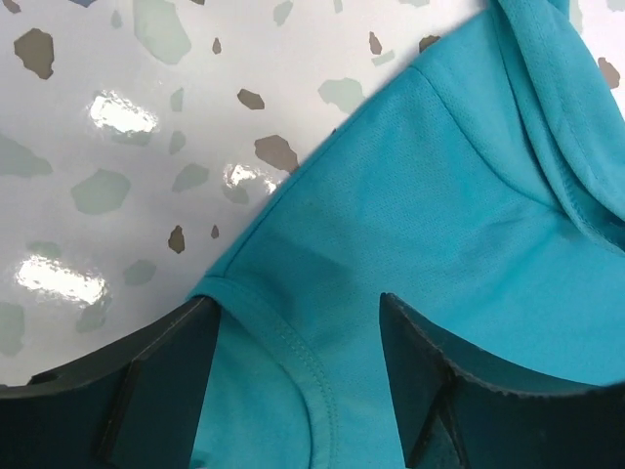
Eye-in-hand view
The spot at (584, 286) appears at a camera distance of 228 mm.
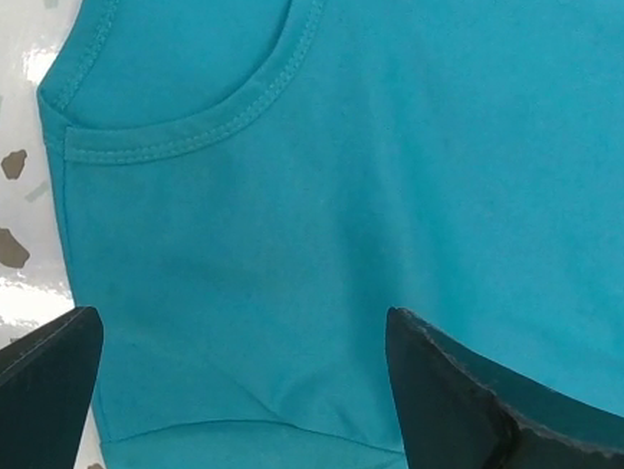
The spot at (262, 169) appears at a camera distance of 234 mm.
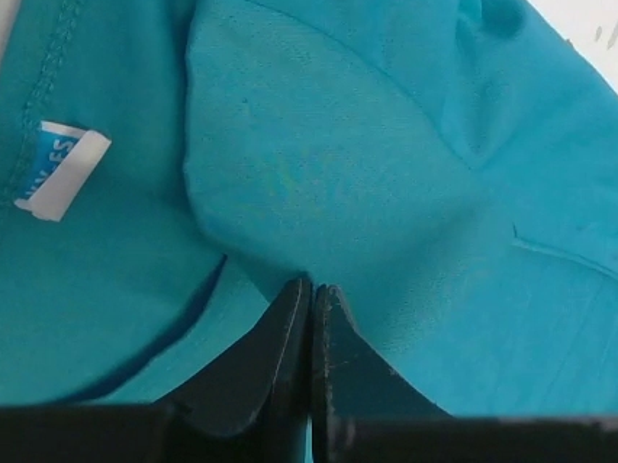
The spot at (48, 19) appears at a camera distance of 135 mm.
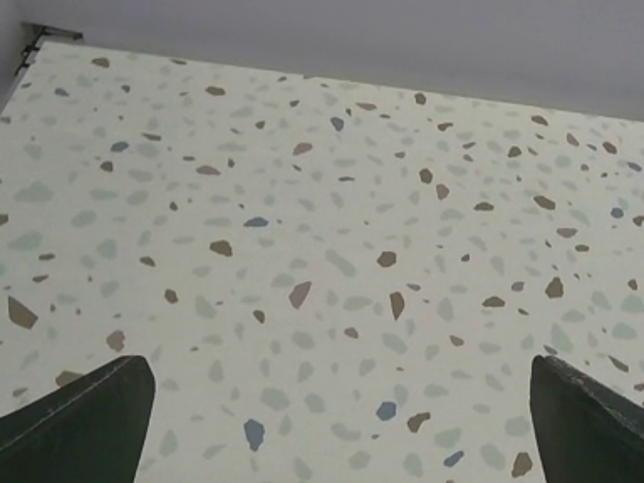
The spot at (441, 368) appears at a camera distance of 461 mm.
